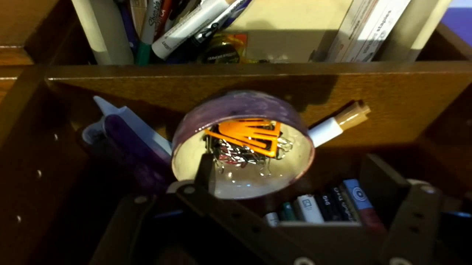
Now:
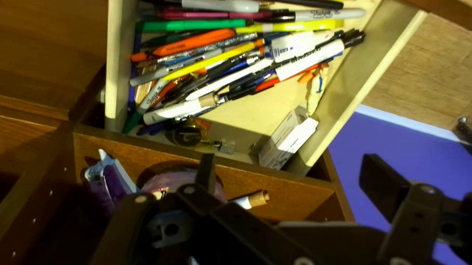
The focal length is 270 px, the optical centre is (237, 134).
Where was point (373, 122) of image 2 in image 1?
hidden
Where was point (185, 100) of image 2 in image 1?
[201, 2]
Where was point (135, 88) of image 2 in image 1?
[127, 8]
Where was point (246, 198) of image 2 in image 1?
[332, 121]
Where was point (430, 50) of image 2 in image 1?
out of view
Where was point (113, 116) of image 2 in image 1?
[101, 48]
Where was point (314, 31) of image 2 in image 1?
out of view
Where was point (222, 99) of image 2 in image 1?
out of view
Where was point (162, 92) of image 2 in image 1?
[165, 1]
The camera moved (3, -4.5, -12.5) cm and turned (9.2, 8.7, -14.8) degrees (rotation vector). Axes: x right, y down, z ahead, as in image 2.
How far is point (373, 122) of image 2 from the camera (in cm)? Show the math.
Same point in image 1: hidden, so can't triangulate
Depth ≈ 178.8 cm
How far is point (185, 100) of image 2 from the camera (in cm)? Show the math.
Same point in image 1: (201, 2)
Lens distortion: small
With the camera's turn undone = (201, 2) rotated by (-9.2, -8.7, 14.8) degrees = (191, 40)
Disparity in y = 40 - 100 = -60 px
Pixels from centre = 40 - 134 = -94 px
Depth = (focal length · move down - pixels from centre · move ahead) / disparity = (270 · (-4.5) - (-94) · (-12.5)) / (-60) = (-1215 - 1175) / (-60) = -2390 / (-60) = 39.8 cm
